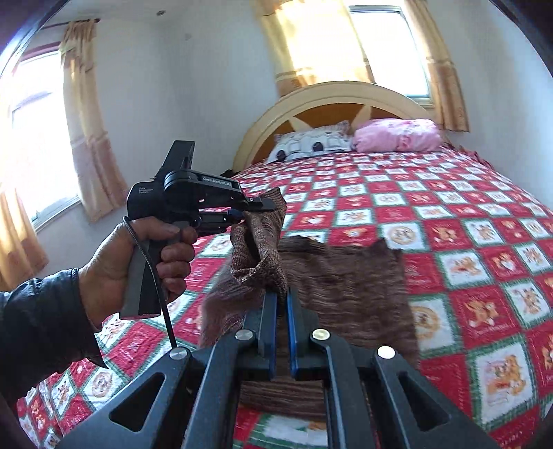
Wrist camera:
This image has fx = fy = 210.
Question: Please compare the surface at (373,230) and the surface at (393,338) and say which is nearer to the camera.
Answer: the surface at (393,338)

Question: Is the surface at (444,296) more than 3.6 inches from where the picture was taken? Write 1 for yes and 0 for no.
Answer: 1

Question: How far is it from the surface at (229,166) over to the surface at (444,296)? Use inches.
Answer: around 79.3 inches

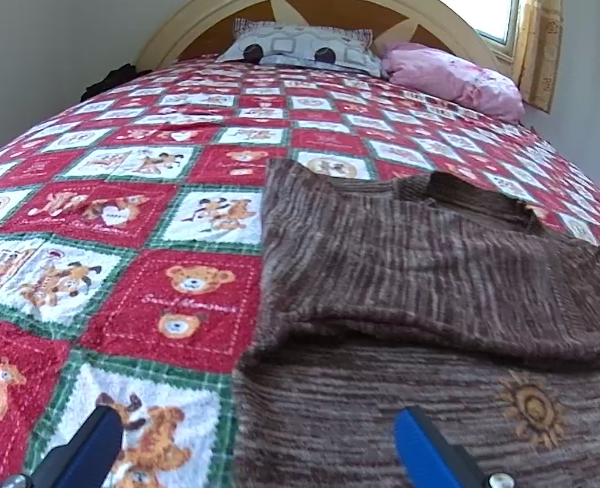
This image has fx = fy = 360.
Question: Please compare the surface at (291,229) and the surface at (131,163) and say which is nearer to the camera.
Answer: the surface at (291,229)

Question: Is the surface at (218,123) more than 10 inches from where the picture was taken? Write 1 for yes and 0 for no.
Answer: 1

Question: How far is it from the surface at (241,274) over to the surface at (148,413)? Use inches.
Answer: around 4.1 inches

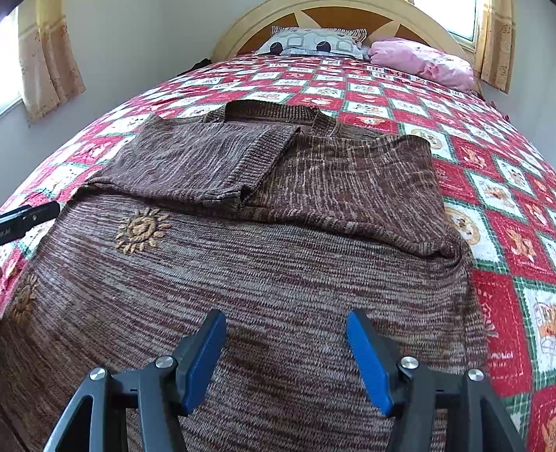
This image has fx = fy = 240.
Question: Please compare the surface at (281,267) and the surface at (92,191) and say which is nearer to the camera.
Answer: the surface at (281,267)

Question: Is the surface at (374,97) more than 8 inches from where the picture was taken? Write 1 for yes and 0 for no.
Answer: 1

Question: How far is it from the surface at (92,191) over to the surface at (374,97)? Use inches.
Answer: around 20.9 inches

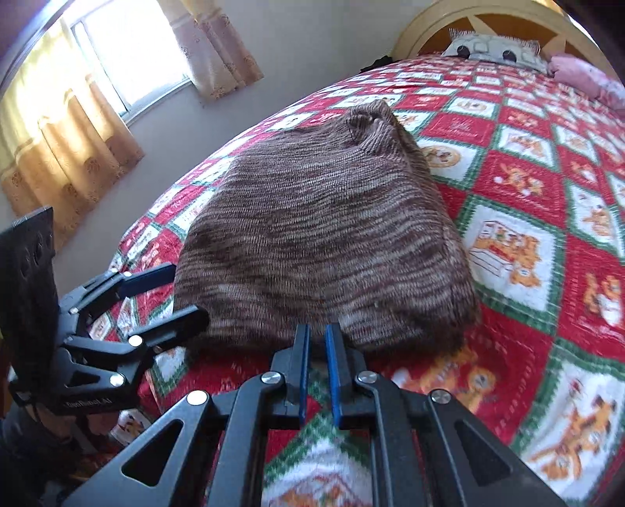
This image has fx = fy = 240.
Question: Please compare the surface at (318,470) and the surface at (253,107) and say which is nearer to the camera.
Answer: the surface at (318,470)

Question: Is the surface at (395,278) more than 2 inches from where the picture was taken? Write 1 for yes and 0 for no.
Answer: 1

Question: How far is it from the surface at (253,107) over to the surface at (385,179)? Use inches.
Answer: around 57.2 inches

